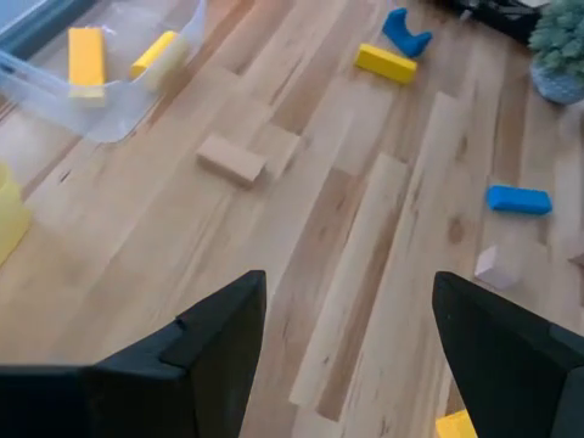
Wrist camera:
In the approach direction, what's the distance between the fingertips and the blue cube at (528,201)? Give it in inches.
13.4 in.
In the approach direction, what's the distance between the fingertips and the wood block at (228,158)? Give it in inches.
11.1 in.
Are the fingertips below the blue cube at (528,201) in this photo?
Yes.
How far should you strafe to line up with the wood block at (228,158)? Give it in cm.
Left 10.1 cm.
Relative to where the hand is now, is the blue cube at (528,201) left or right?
Right.
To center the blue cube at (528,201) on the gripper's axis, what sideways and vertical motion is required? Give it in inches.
Right 9.0 in, then down 3.0 in.
